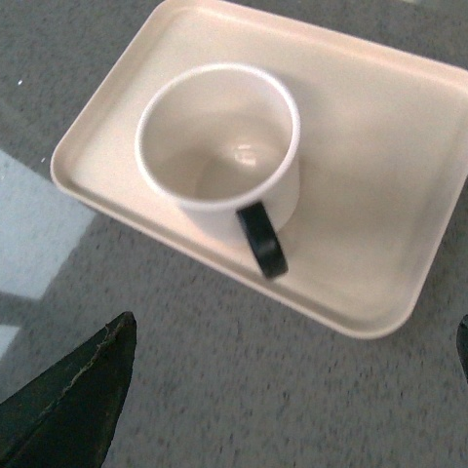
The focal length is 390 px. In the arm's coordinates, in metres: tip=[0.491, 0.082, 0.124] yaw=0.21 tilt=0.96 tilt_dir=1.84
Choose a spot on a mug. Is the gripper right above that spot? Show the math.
Mug: at (218, 134)
Where the gripper would land: (298, 381)
Error right in the picture ~ -0.054 m
Error up in the picture ~ 0.168 m
Picture right, in the arm's axes = (cos(yaw), sin(yaw)) = (cos(0.21), sin(0.21)) = (0.978, 0.208)
Picture up, in the arm's axes = (-sin(yaw), cos(yaw)) = (-0.208, 0.978)
Move = error right * picture right + error up * picture up = -0.054 * (0.978, 0.208) + 0.168 * (-0.208, 0.978) = (-0.088, 0.153) m
New position = tip + move = (0.491, 0.082) + (-0.088, 0.153) = (0.403, 0.235) m
Distance to move = sqrt((-0.088)**2 + 0.153**2) = 0.177 m
Lined up (within 0.02 m)? 0.177 >= 0.02, so no
